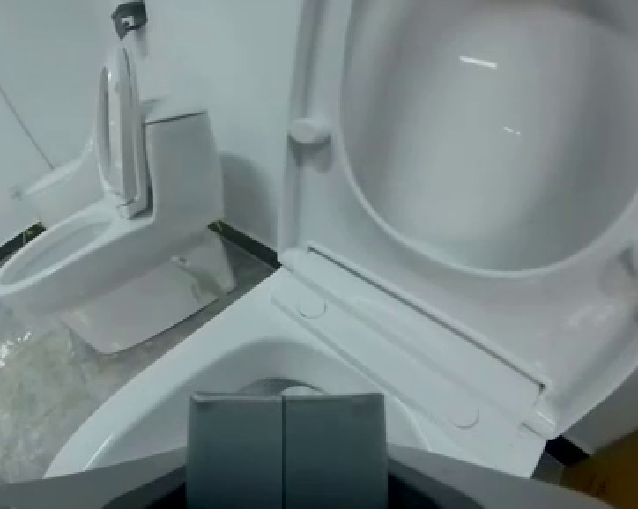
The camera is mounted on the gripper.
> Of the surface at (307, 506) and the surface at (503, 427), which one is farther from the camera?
surface at (503, 427)
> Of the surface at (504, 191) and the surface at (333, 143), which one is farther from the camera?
surface at (333, 143)
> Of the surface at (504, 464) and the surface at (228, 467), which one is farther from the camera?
surface at (504, 464)
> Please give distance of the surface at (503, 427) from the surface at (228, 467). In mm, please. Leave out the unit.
247
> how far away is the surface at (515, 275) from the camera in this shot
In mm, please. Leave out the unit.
170
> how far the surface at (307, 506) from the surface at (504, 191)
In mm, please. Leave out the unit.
265
